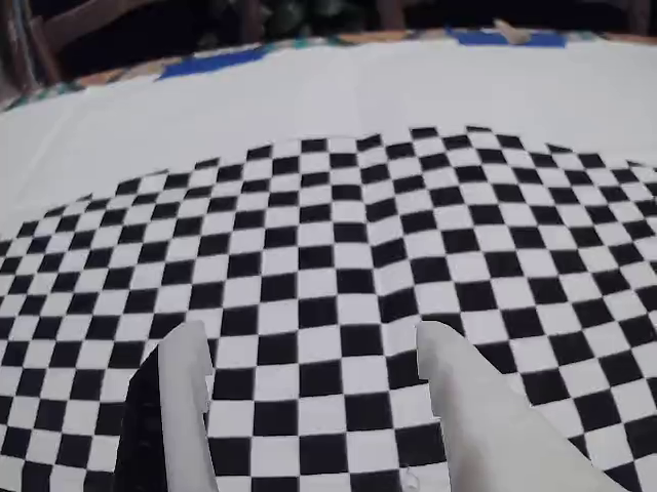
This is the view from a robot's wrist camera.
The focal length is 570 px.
Of pixel (526, 68) and pixel (359, 282), the one nearer the lens is pixel (359, 282).
In camera coordinates, pixel (525, 82) has a depth of 484 millimeters.
Pixel (598, 323) is at a depth of 263 millimeters.
Relative to the camera, pixel (377, 212) sits at a depth of 344 millimeters.
